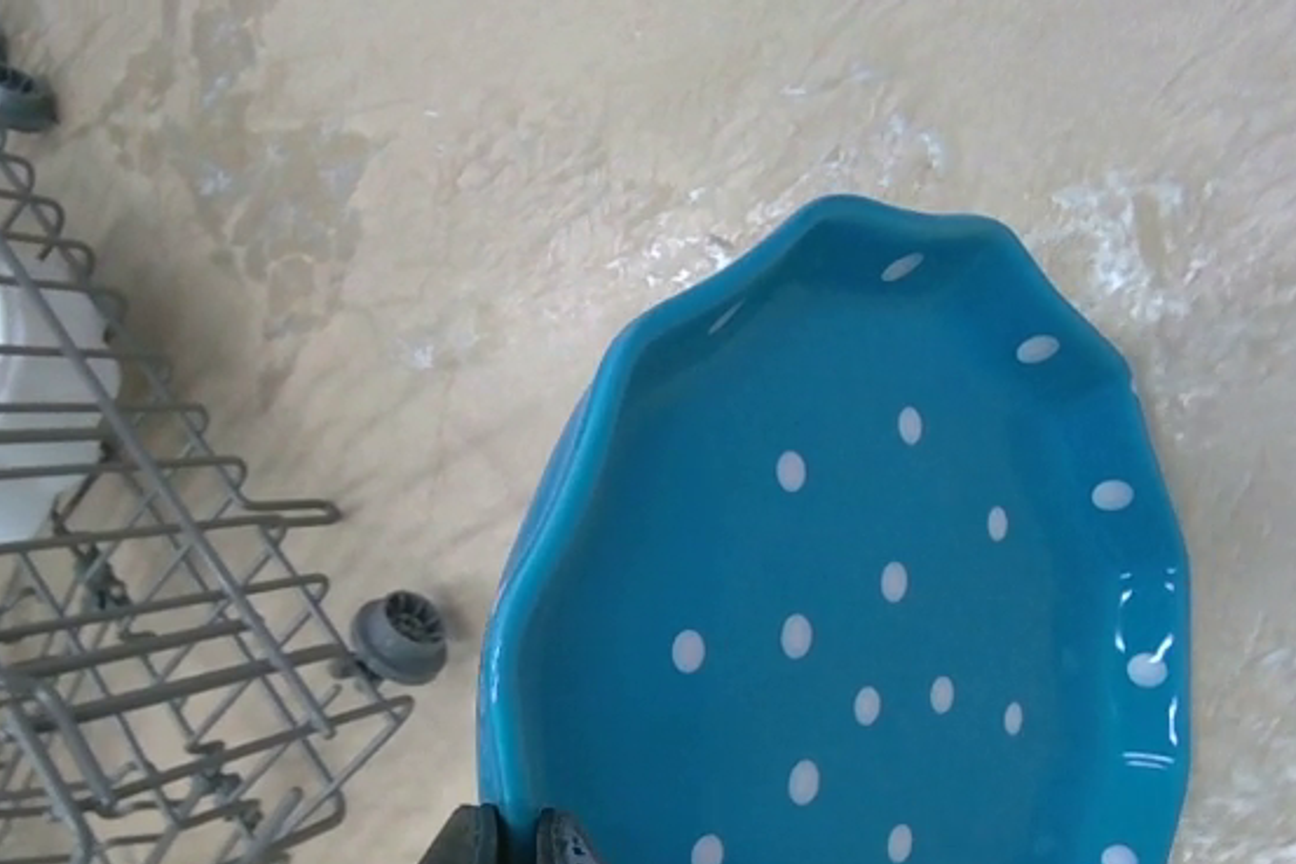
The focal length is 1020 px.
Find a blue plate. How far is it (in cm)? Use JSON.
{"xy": [861, 633], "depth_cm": 19.0}
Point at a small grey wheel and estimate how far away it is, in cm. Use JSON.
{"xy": [399, 633], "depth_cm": 34.9}
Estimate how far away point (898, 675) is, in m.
0.195
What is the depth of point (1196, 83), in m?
0.229
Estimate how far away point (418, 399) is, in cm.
37.7
